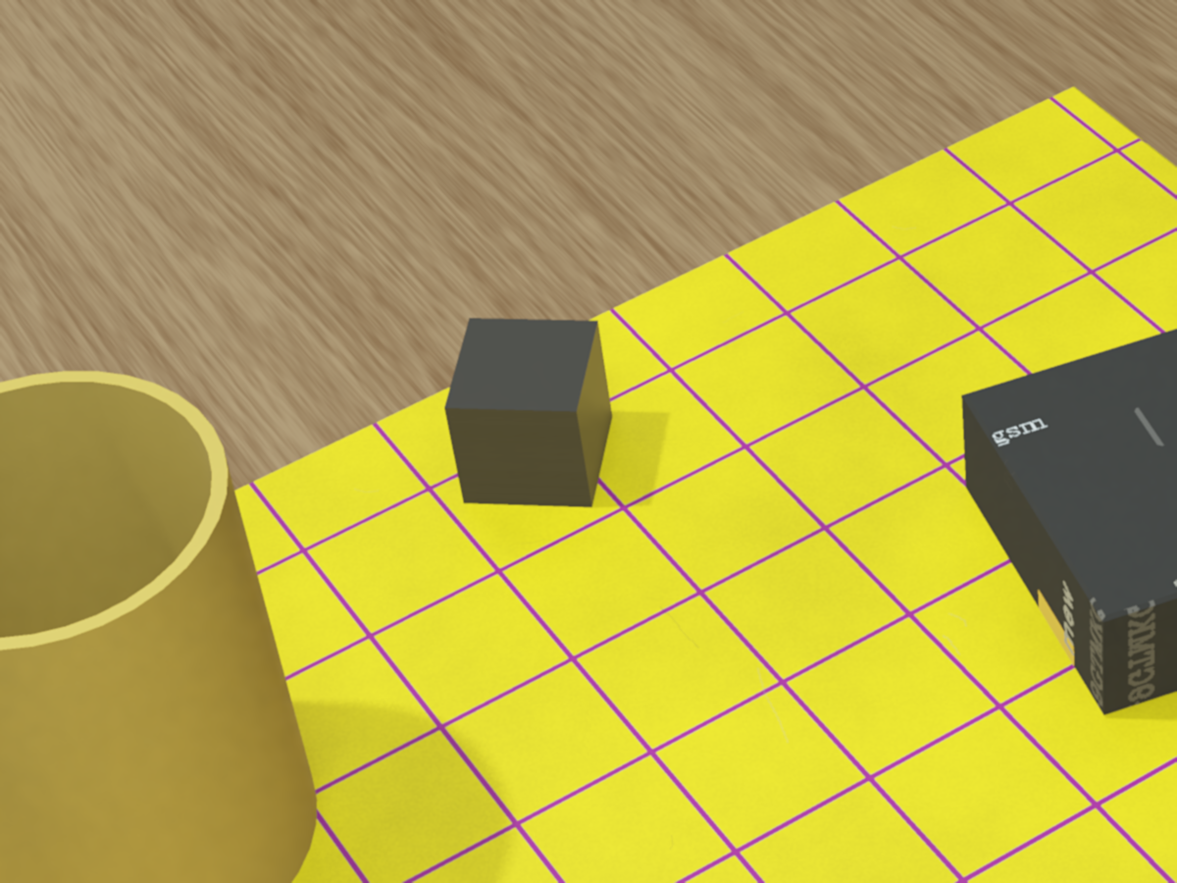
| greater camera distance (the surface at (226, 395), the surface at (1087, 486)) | the surface at (226, 395) |
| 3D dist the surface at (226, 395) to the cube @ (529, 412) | 113.5 centimeters |
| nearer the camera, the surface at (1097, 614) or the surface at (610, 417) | the surface at (1097, 614) |
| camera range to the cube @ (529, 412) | 69.7 centimeters |
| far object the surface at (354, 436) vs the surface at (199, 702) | the surface at (354, 436) |
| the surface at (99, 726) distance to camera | 58.5 centimeters |
